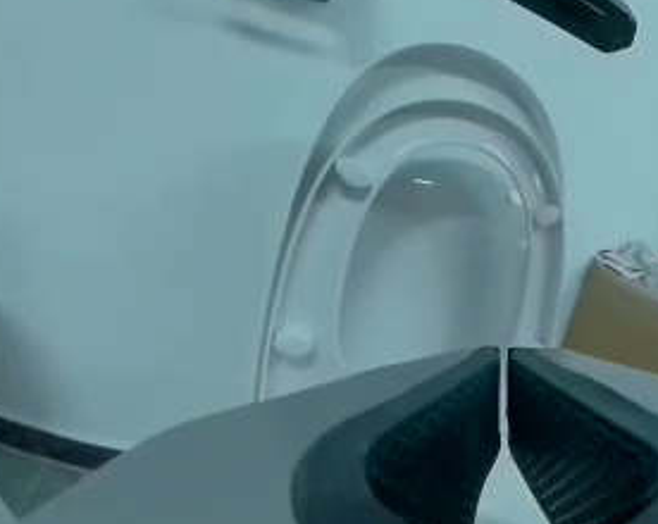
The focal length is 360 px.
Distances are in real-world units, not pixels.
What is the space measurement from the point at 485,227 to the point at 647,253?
65.2 centimetres

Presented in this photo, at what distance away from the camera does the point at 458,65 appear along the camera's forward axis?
41.7cm

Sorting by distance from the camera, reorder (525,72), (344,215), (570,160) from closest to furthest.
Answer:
(344,215) < (525,72) < (570,160)

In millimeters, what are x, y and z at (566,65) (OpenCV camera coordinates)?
(461, -401, 550)

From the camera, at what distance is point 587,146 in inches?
24.60

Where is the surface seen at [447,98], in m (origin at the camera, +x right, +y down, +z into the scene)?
(0.124, -0.186, 0.371)

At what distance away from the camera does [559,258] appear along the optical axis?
1.364ft

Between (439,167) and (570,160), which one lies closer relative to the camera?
(439,167)

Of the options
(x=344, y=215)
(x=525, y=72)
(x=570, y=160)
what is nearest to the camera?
(x=344, y=215)

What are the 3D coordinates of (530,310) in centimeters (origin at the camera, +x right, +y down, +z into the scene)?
(25.8, 7.8, 44.0)

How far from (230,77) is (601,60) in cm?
75.9

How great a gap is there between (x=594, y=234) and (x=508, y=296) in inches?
18.75

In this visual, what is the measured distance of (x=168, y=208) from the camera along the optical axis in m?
0.637

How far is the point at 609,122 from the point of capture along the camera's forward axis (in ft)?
1.973

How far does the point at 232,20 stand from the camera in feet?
1.735

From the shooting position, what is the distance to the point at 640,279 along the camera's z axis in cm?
67.1

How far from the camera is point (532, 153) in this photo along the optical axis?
1.267 feet

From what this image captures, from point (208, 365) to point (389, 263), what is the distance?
45.3cm

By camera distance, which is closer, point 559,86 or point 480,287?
point 480,287

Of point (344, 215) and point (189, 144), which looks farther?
point (189, 144)

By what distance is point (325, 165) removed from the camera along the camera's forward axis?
39.0cm

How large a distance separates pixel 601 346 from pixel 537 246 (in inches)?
20.46

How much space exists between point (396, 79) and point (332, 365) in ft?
1.158
